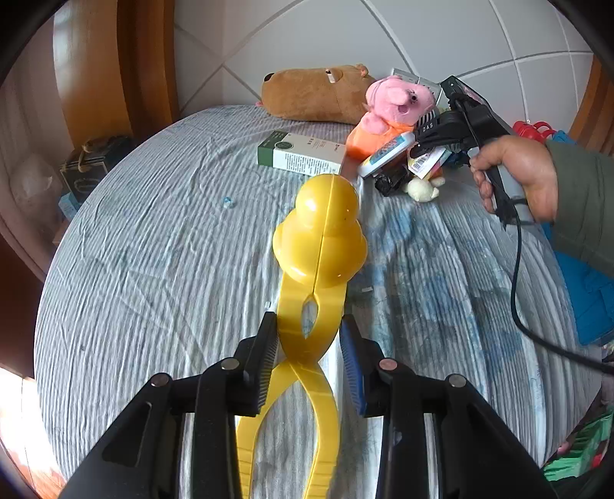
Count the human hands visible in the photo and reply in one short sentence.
There is one human hand visible.
How far away does the white box at column 303, row 154 sit from the point where this was shot? (in cm) A rough figure will do. Write numbers in words.
thirty-five centimetres
Which of the pink pig at column 395, row 104 and the yellow duck-shaped clamp at column 321, row 238 is at the greater distance from the camera?
the pink pig
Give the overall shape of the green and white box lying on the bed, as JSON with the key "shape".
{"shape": "rectangular"}
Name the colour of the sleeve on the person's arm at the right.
Dark green
